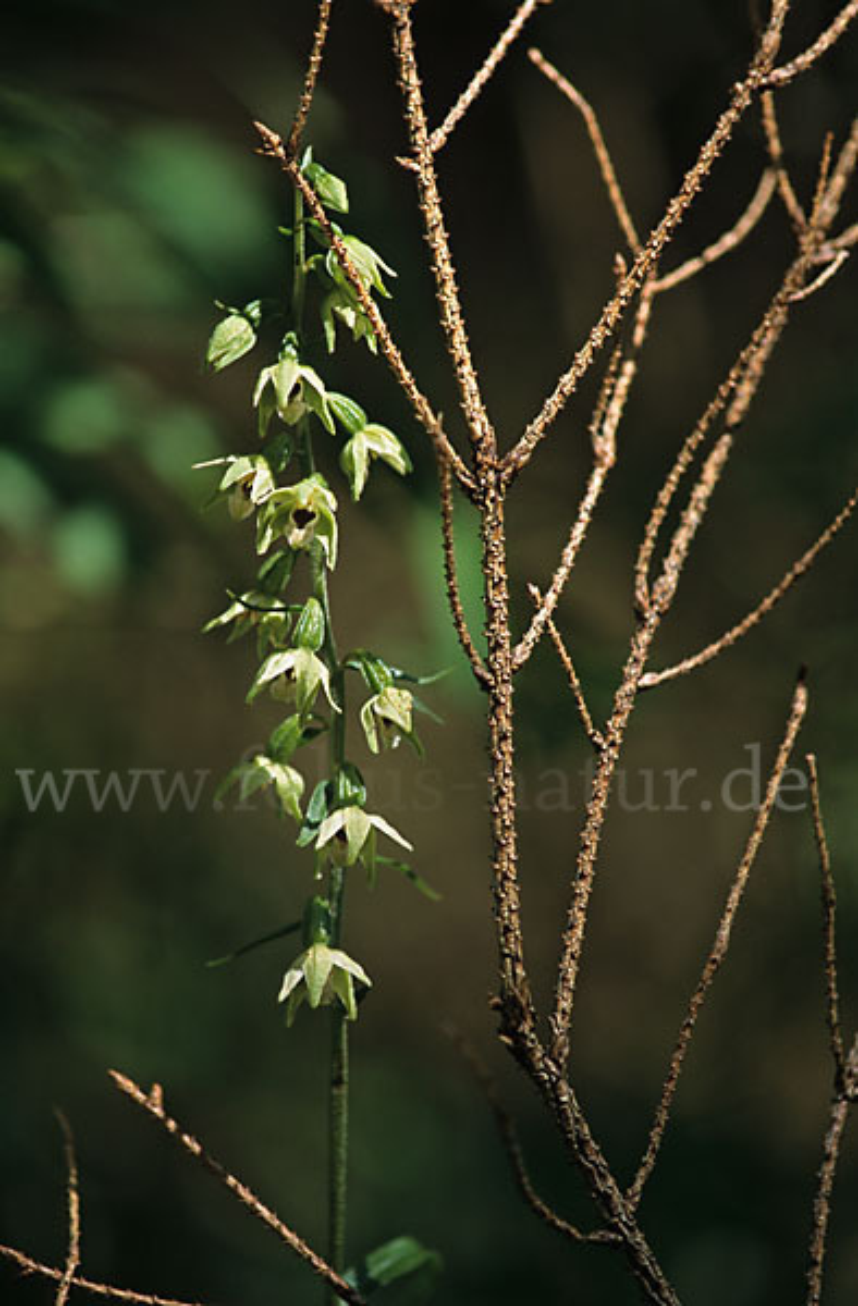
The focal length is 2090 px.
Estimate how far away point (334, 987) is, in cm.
40.3
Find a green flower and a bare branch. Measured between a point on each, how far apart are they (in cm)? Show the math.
Green flower: pixel (353, 836), depth ≈ 39.8 cm
Bare branch: pixel (719, 941), depth ≈ 37.0 cm
Difference in the image plane ≈ 6.8 cm
Depth difference = 39.8 - 37.0 = 2.8 cm
Total distance = sqrt(difference in the image plane^2 + depth difference^2) = sqrt(6.8^2 + 2.8^2) = 7.4 cm
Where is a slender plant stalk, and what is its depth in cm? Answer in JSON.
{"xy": [336, 878], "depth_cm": 40.8}
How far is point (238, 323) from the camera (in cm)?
38.9
